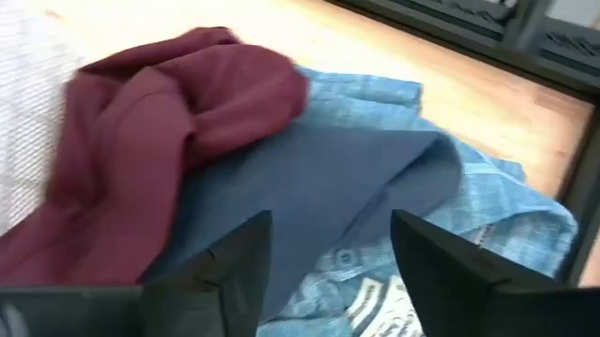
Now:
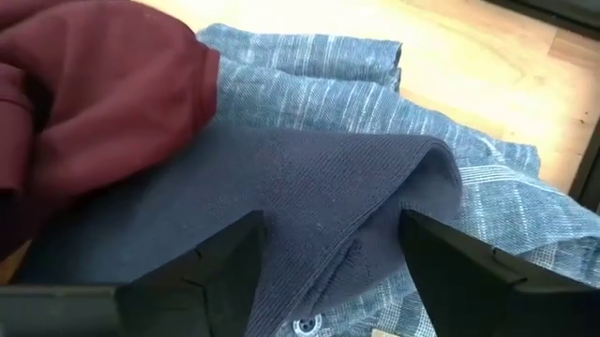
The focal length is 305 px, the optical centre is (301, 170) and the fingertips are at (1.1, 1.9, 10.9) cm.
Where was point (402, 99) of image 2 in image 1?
[421, 117]
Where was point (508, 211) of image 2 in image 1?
[493, 192]
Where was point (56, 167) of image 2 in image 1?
[206, 134]
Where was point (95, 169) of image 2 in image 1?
[227, 138]
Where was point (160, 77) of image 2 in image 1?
[273, 88]
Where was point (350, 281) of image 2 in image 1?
[378, 226]
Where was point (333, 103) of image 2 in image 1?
[374, 115]
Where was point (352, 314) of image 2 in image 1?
[378, 257]
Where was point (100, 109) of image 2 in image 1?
[236, 103]
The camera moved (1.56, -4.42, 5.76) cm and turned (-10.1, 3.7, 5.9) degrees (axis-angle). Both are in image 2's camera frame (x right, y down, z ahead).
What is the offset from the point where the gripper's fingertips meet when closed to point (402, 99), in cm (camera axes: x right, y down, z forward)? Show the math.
In image 1: (421, 117)
Lens distortion: small
Without the rotation = (421, 117) rotated by (10.1, -3.7, -5.9) degrees = (395, 50)
Shift in y = 50 - 99 = -49 px
Pixels from centre = 50 - 170 = -120 px
Depth = (focal length * move down - pixels from centre * move ahead) / shift = (305 * (-4.42) - (-120) * 5.76) / (-49) = (-1348.1 - (-691.2)) / (-49) = -656.9 / (-49) = 13.4 cm
Right of the camera = (x - centre x) * depth / focal length = (402 - 301) * 13.4 / 305 = 4.4 cm
Down from the camera = (y - centre y) * depth / focal length = (99 - 170) * 13.4 / 305 = -3.1 cm
Offset = (right, down, depth) - fingertips = (4.4, -3.1, 13.4) - (1.1, 1.9, 10.9) = (3.3, -5.0, 2.5) cm
Between the fingers? no
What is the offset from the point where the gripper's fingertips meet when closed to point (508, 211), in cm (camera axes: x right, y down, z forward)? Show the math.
In image 1: (493, 192)
Lens distortion: small
Without the rotation = (493, 192) rotated by (10.1, -3.7, -5.9) degrees = (466, 120)
Shift in y = 120 - 211 = -91 px
Pixels from centre = 120 - 170 = -50 px
Depth = (focal length * move down - pixels from centre * move ahead) / shift = (305 * (-4.42) - (-50) * 5.76) / (-91) = (-1348.1 - (-288)) / (-91) = -1060.1 / (-91) = 11.6 cm
Right of the camera = (x - centre x) * depth / focal length = (508 - 301) * 11.6 / 305 = 7.9 cm
Down from the camera = (y - centre y) * depth / focal length = (211 - 170) * 11.6 / 305 = 1.6 cm
Offset = (right, down, depth) - fingertips = (7.9, 1.6, 11.6) - (1.1, 1.9, 10.9) = (6.8, -0.3, 0.7) cm
Between the fingers? no
